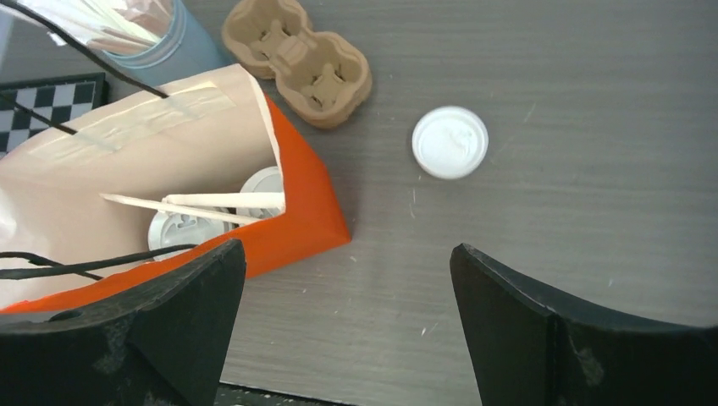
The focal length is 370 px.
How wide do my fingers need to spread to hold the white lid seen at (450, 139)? 0.092 m
